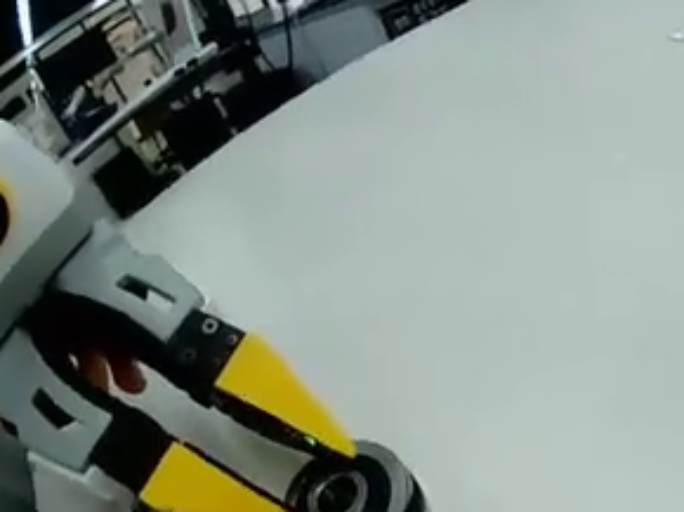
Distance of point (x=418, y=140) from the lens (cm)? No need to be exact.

I'd say 36 centimeters.

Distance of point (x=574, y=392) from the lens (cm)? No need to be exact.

I'd say 14 centimeters.

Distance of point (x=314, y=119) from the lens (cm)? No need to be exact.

I'd say 53 centimeters.

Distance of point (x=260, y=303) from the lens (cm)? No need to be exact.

I'd say 27 centimeters.

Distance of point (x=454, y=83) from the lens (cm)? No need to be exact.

I'd say 43 centimeters.

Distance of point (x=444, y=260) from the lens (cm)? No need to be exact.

I'd say 23 centimeters.

